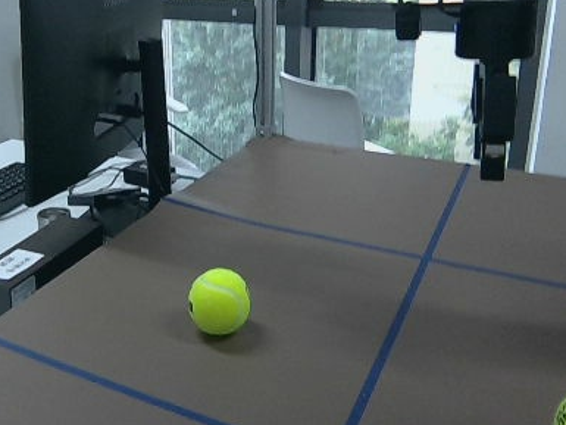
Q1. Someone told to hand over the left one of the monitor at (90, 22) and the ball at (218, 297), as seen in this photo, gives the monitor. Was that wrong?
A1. No

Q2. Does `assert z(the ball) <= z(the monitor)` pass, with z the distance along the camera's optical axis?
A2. Yes

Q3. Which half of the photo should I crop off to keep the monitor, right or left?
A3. Right

